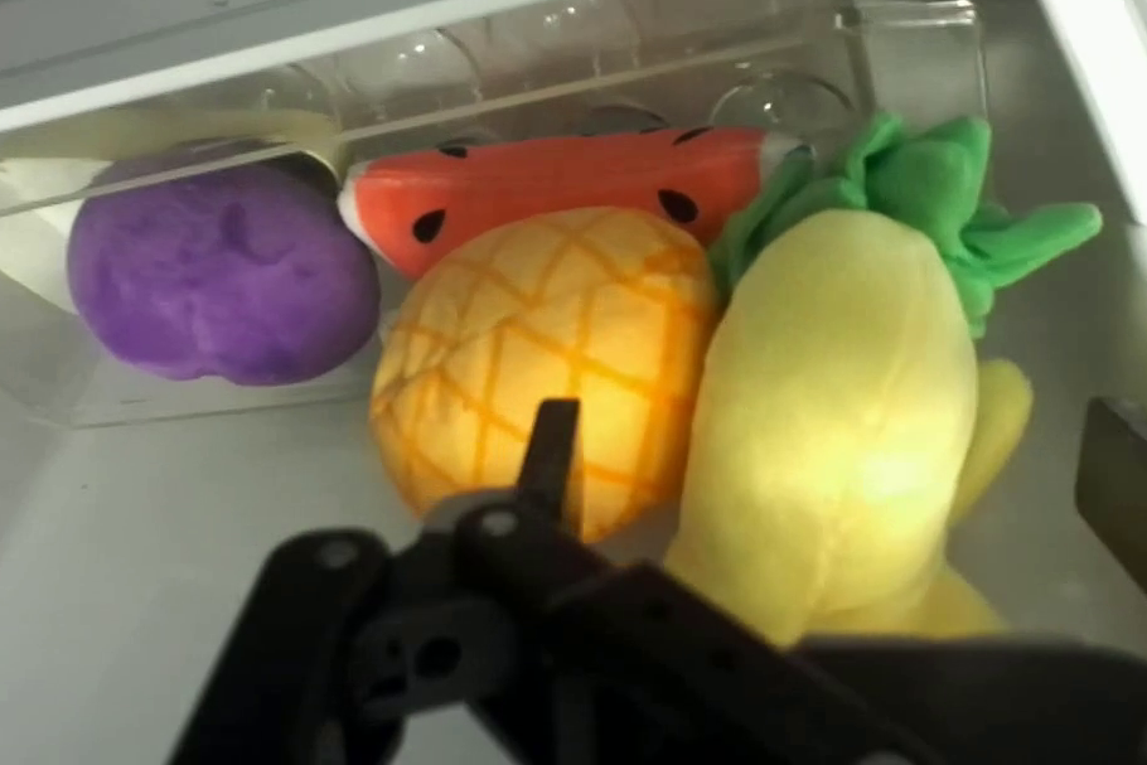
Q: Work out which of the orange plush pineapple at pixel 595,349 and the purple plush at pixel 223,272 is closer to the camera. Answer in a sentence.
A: It looks like the orange plush pineapple is nearer.
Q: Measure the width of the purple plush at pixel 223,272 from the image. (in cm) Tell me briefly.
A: Just about 8.1 cm.
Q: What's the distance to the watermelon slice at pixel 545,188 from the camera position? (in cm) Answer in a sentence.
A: It's about 25.4 cm away.
